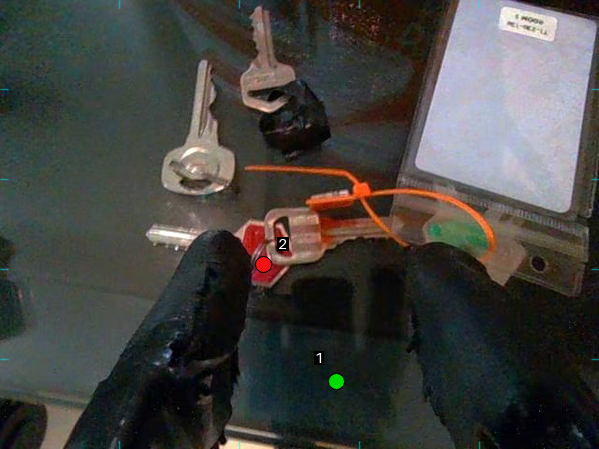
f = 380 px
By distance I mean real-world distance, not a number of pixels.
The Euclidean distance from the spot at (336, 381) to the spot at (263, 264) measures 1.8in.
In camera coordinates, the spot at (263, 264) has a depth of 5.2in.
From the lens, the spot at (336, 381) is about 5.0in away.
